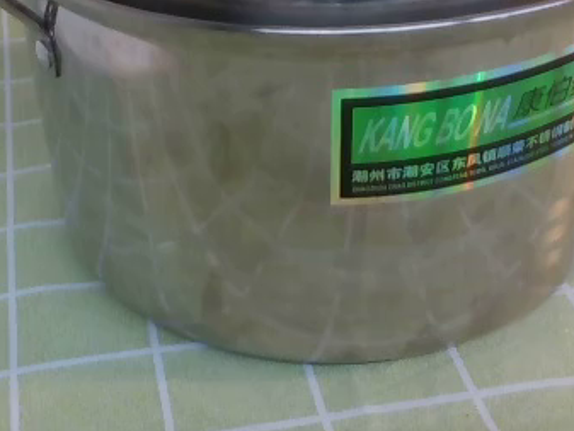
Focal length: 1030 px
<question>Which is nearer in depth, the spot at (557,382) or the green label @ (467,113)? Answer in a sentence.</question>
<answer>In the comparison between the spot at (557,382) and the green label @ (467,113), the closer to the camera is the green label @ (467,113).</answer>
